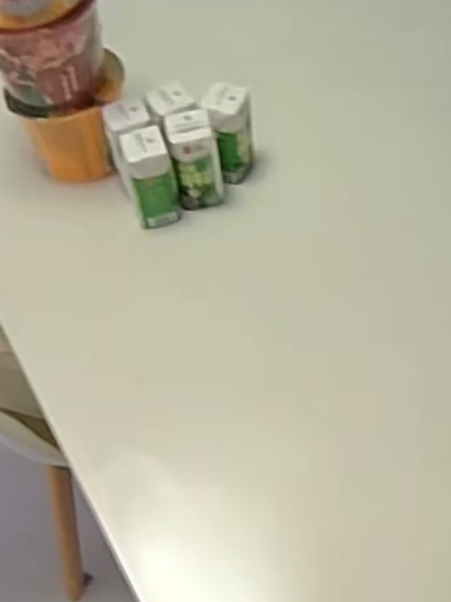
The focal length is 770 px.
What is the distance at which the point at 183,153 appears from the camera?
2.691 feet

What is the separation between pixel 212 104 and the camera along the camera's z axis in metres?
0.84

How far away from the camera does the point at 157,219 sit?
862 mm

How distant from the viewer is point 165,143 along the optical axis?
0.81 meters

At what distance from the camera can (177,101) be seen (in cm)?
84.3

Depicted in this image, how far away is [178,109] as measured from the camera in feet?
2.75

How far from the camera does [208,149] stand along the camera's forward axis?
820mm

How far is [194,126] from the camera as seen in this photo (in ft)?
2.68
